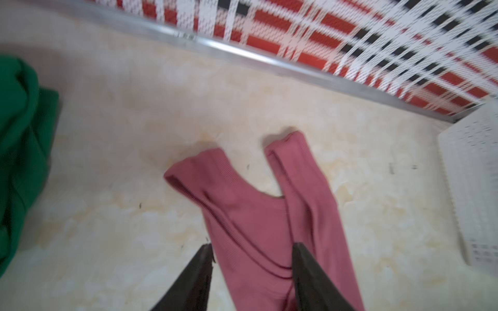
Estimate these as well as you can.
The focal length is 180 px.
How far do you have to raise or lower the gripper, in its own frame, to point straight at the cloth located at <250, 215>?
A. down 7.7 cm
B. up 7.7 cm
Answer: A.
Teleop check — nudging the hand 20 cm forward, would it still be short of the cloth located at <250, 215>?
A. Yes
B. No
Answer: B.
